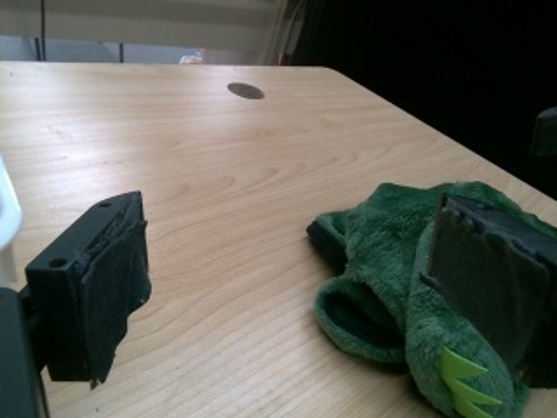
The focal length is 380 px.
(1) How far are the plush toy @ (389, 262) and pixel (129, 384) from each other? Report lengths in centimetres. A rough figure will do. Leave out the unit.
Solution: 14
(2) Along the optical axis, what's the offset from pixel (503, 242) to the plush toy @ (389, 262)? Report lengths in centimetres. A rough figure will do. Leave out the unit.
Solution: 13
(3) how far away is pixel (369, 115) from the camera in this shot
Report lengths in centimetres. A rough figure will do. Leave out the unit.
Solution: 54
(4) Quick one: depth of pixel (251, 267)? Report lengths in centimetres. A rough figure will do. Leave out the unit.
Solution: 24
